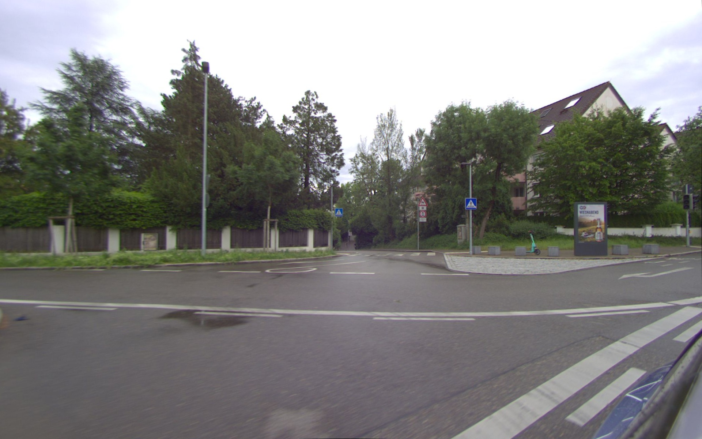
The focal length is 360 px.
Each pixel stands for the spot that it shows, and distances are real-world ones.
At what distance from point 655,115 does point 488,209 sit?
39.6ft

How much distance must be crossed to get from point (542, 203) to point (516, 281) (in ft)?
70.1

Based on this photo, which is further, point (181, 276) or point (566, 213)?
point (566, 213)

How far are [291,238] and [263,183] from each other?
6676 mm

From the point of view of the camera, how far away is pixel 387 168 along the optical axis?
47.5m

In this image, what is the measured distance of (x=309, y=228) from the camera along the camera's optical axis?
990 inches

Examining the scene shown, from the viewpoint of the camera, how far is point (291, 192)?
74.7 ft

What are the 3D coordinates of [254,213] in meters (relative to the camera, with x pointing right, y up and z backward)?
(-5.67, 0.09, -22.43)

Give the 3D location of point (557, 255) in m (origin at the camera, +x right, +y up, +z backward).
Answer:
(9.87, -1.81, -16.93)

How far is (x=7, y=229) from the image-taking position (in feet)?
59.5

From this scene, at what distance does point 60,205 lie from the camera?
18377mm

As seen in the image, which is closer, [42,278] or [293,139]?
[42,278]

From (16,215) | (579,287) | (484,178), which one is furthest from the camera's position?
(484,178)

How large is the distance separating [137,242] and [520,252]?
20566 mm

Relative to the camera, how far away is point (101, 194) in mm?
19043

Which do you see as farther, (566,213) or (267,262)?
(566,213)

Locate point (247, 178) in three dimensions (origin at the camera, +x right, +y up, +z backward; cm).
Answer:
(-481, 174, -1772)

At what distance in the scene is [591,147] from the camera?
30251 millimetres

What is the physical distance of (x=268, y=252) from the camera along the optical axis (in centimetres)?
1876

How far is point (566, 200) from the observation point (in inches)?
1166

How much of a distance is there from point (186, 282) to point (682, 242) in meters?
29.4

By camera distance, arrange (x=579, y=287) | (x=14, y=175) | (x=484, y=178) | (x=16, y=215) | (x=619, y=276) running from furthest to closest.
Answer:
1. (x=484, y=178)
2. (x=14, y=175)
3. (x=16, y=215)
4. (x=619, y=276)
5. (x=579, y=287)

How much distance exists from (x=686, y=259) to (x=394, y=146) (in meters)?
34.4
